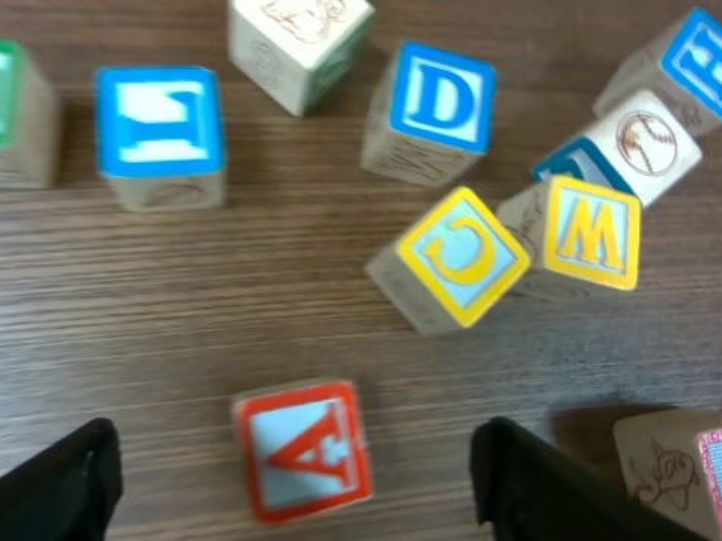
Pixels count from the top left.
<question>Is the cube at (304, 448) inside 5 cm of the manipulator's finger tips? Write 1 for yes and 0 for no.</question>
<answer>1</answer>
